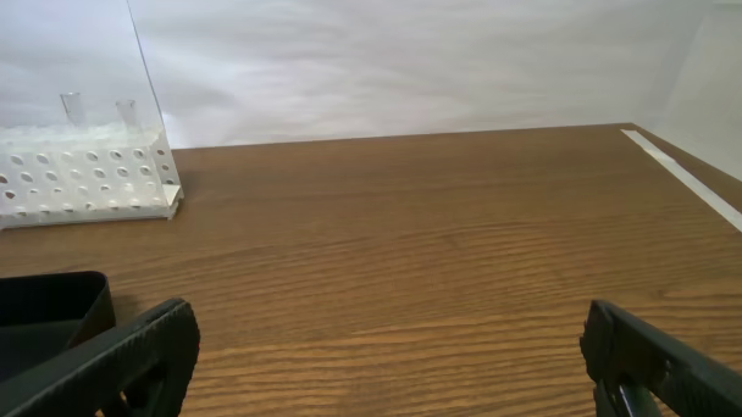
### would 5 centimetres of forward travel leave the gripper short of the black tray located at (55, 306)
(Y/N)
Y.

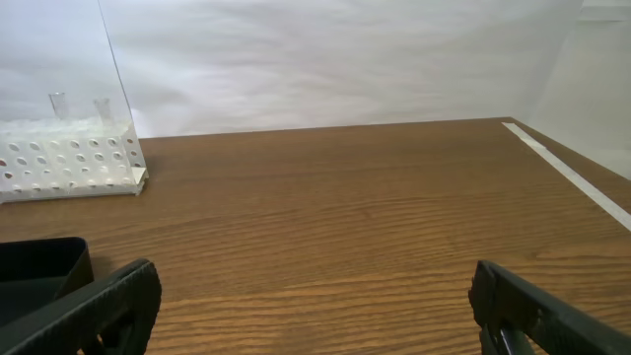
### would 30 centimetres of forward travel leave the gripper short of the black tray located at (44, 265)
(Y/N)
N.

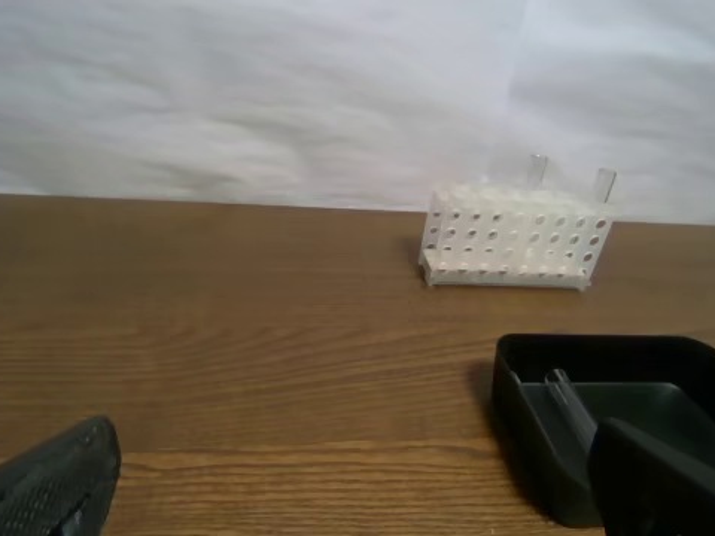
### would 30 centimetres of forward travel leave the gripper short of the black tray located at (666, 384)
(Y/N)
N.

